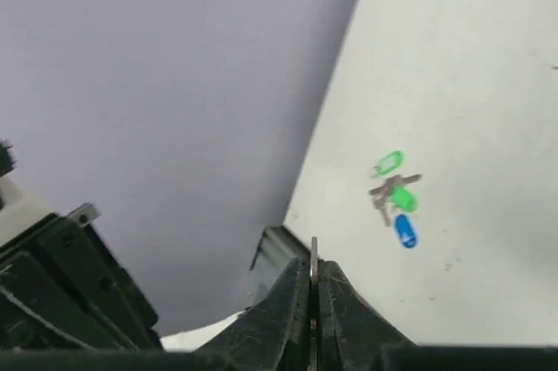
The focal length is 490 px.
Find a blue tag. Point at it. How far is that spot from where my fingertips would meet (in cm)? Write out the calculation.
Where the fingertips would meet: at (313, 267), depth ≈ 14.9 cm
Blue tag: at (403, 226), depth ≈ 62.4 cm
Ahead = object depth − fingertip depth = 62.4 − 14.9 = 47.5 cm
Right of the fingertips ≈ 10.7 cm
Down from the fingertips ≈ 0.8 cm
Straight-line distance = √(ahead² + right² + down²) = √(47.5² + 10.7² + 0.8²) = 48.7 cm
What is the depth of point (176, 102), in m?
0.74
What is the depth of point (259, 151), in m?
0.85
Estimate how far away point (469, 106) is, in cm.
56.3
